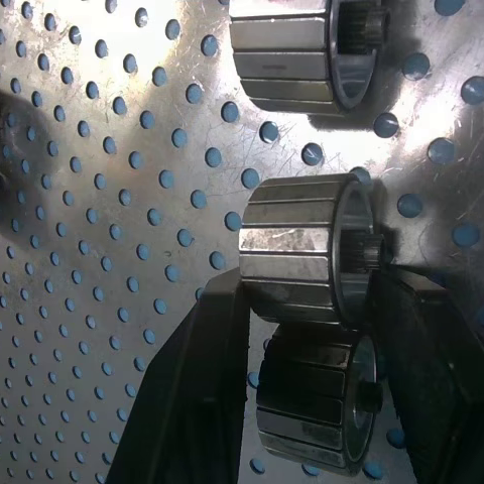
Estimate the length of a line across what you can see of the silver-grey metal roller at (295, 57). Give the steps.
Actual size: about 3.6 cm
Edges: (234, 57), (376, 57)
Size in pixels = 376 - 234 = 142 px
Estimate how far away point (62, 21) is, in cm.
15.5
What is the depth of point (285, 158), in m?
0.116
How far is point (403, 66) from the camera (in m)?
0.098
